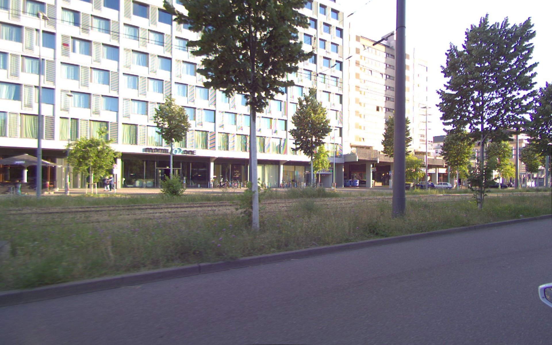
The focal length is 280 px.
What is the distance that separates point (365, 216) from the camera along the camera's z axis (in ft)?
25.6

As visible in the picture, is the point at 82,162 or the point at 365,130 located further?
the point at 365,130

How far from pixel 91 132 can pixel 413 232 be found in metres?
28.1

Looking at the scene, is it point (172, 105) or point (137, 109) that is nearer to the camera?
point (172, 105)

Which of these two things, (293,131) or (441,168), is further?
(441,168)

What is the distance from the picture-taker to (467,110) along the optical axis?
37.2 feet

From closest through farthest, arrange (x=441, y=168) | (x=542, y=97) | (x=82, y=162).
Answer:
(x=542, y=97) < (x=82, y=162) < (x=441, y=168)

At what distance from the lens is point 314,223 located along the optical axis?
653 cm

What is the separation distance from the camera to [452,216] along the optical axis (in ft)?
27.6

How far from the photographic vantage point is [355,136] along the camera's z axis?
65.1 meters

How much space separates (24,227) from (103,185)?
32315 mm

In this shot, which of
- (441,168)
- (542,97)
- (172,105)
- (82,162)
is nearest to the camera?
(172,105)

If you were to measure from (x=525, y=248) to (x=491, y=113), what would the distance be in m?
6.46

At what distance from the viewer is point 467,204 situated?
12.3m

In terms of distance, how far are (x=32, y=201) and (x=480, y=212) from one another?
17436 mm

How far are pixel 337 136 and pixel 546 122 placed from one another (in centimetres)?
3402

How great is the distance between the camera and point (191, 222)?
718 centimetres

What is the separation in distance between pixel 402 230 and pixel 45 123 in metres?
36.0

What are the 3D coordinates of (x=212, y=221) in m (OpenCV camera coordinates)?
(-1.61, 1.11, 6.95)

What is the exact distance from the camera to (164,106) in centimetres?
1535

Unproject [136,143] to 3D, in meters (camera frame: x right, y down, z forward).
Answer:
(-16.82, -3.57, 33.49)

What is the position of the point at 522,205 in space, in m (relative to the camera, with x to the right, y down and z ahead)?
(9.69, 1.18, 11.23)

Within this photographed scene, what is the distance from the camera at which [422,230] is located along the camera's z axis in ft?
23.2
